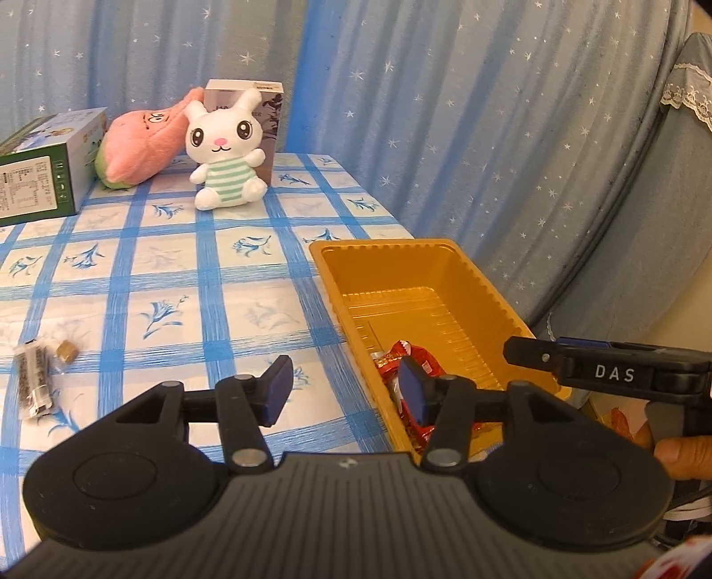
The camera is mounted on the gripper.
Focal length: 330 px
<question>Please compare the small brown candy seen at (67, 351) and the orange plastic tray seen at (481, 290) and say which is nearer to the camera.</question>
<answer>small brown candy</answer>
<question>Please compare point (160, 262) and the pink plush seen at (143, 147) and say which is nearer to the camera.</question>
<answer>point (160, 262)</answer>
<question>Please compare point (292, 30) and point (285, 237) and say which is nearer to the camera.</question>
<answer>point (285, 237)</answer>
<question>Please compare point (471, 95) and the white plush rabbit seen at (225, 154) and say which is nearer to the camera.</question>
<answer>white plush rabbit seen at (225, 154)</answer>
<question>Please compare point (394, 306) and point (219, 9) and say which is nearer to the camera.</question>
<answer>point (394, 306)</answer>
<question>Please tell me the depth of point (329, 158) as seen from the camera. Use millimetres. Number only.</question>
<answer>787</answer>
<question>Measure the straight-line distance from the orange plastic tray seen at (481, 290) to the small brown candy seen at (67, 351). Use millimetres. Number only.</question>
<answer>486</answer>
